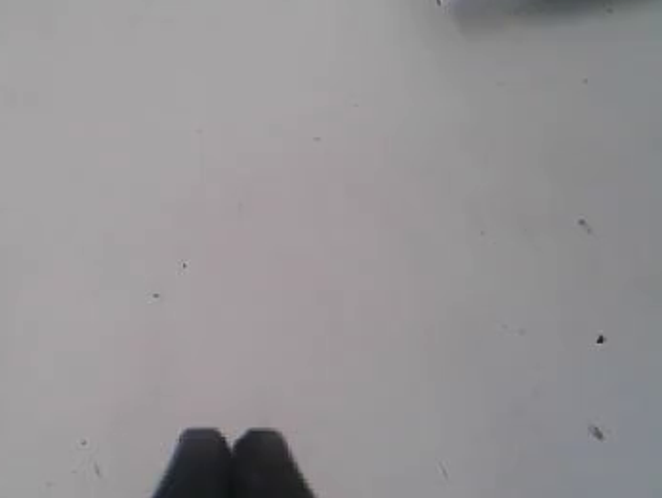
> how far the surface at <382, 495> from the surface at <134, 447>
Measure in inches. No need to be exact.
3 inches
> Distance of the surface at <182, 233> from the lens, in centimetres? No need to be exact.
37 centimetres
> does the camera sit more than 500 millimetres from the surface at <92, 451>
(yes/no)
no
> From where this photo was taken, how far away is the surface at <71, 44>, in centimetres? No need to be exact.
49 centimetres
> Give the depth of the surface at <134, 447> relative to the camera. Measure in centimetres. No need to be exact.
30 centimetres
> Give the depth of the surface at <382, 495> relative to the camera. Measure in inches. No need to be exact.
11 inches
